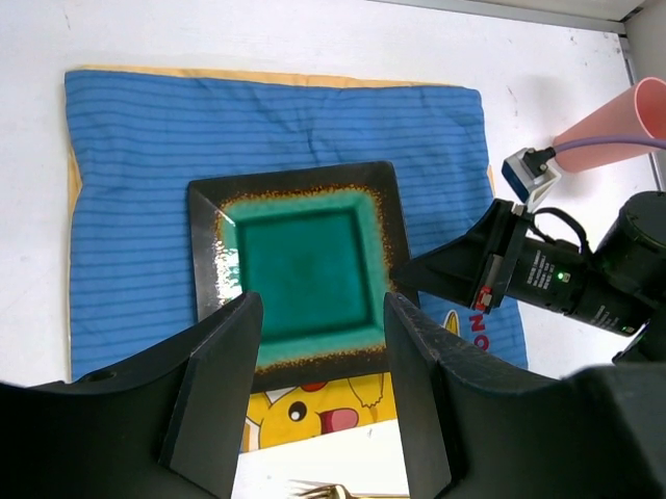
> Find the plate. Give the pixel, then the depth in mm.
(x=302, y=265), 416 mm
